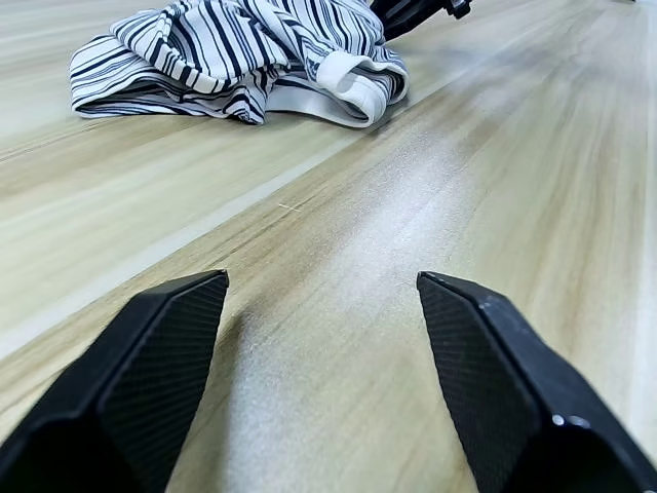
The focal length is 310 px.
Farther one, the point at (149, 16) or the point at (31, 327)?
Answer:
The point at (149, 16)
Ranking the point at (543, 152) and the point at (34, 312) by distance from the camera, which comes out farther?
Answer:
The point at (543, 152)
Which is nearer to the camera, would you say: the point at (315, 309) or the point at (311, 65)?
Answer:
The point at (315, 309)
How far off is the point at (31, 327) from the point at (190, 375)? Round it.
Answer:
~6 cm
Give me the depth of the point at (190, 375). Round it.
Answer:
~8 cm
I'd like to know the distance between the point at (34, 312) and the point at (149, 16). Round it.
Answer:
~18 cm
